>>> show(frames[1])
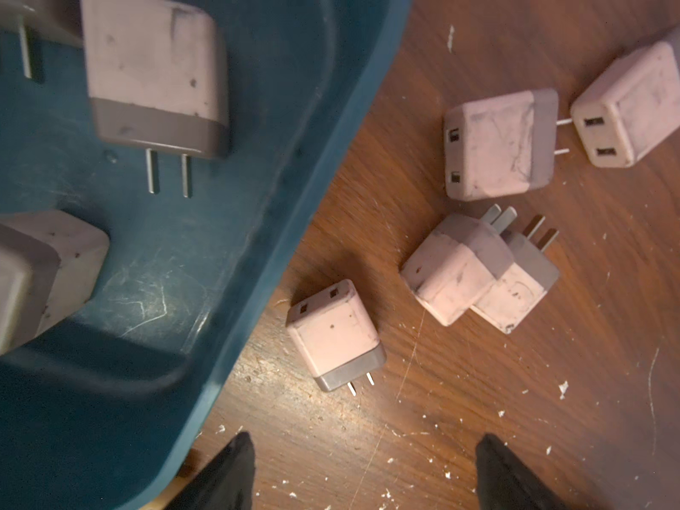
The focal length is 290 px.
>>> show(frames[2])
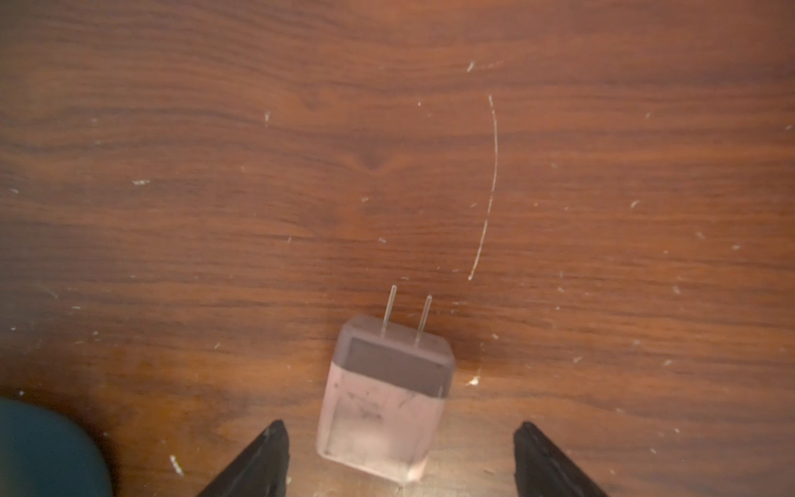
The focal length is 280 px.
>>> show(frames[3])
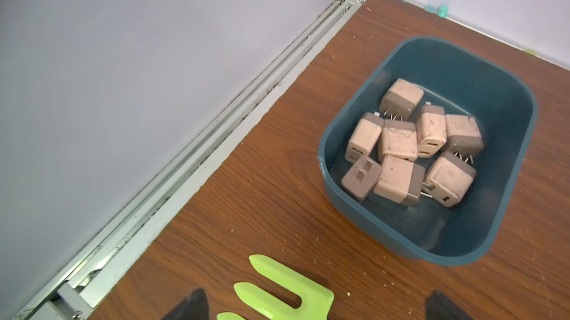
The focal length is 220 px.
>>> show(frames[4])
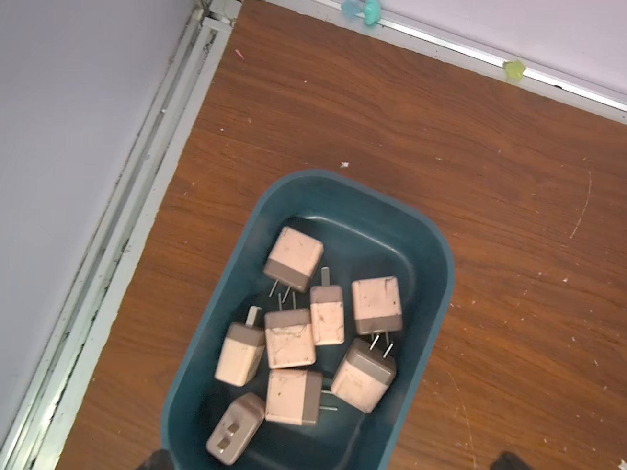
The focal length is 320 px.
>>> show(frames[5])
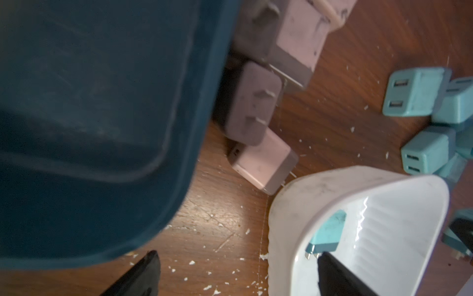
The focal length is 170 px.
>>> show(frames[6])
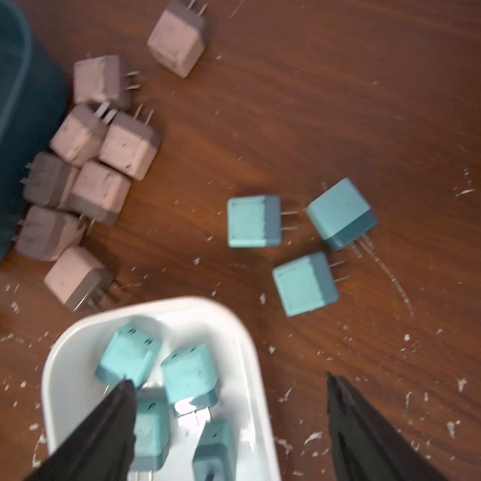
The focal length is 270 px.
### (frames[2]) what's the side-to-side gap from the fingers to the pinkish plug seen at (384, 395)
Looks like 0.4 centimeters to the left.

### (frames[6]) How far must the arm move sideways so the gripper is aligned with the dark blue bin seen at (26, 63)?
Probably 15.5 centimeters to the left.

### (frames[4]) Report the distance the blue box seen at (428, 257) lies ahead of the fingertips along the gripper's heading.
That'd be 18.9 centimeters.

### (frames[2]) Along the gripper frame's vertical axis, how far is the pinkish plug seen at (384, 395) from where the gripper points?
Shift 0.8 centimeters up to line up.

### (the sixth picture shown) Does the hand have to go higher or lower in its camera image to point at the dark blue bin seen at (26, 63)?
Up, in the camera frame.

